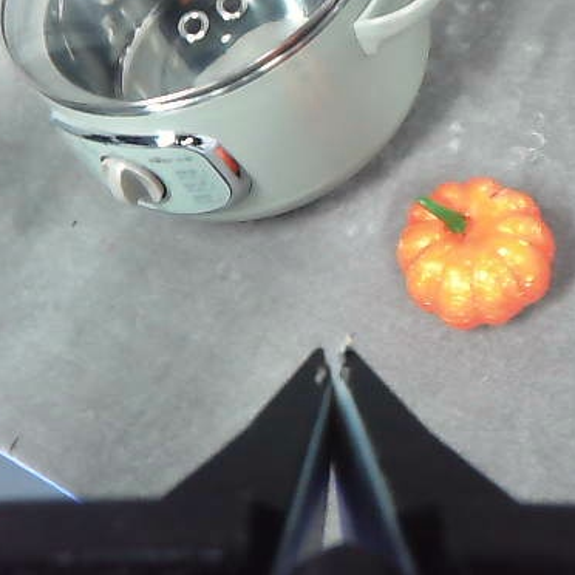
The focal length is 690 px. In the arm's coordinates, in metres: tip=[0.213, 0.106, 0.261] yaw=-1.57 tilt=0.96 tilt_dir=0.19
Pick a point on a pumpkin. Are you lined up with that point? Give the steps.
Pumpkin: at (476, 255)
Spot straight below the gripper: (455, 553)
Error right in the picture: about 0.028 m
Error up in the picture: about 0.134 m
Picture right, in the arm's axes = (cos(yaw), sin(yaw)) = (cos(-1.57), sin(-1.57)) = (0.001, -1.000)
Picture up, in the arm's axes = (-sin(yaw), cos(yaw)) = (1.000, 0.001)
Move = error right * picture right + error up * picture up = 0.028 * (0.001, -1.000) + 0.134 * (1.000, 0.001) = (0.134, -0.028) m
New position = tip + move = (0.213, 0.106) + (0.134, -0.028) = (0.347, 0.078) m
Distance to move = sqrt(0.134^2 + (-0.028)^2) = 0.137 m
Lined up (within 0.02 m)? 0.137 >= 0.02, so no
